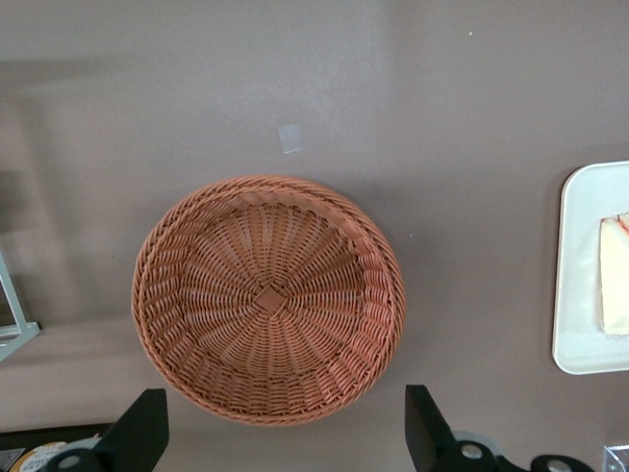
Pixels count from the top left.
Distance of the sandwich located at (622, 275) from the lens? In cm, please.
Roughly 48.3 cm from the viewpoint.
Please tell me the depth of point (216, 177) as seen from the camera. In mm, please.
Roughly 460 mm from the viewpoint.
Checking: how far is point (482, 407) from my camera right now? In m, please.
Close to 0.532 m.
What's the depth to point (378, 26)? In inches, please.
It's 16.7 in away.
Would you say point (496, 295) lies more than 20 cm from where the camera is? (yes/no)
Yes.
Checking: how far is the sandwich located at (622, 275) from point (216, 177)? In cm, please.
roughly 49.6 cm
